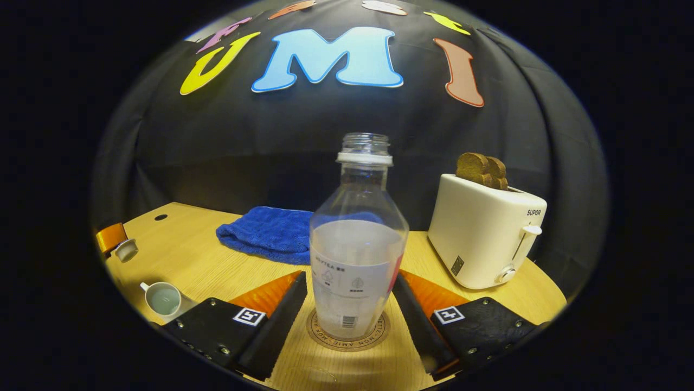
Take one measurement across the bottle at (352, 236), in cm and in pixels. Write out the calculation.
True size ≈ 4.8 cm
Opposite edges: (310, 236), (406, 236)
Size in the image = 406 - 310 = 96 px
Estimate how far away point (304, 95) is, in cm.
29.6
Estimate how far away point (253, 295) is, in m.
0.088
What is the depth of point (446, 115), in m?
0.302
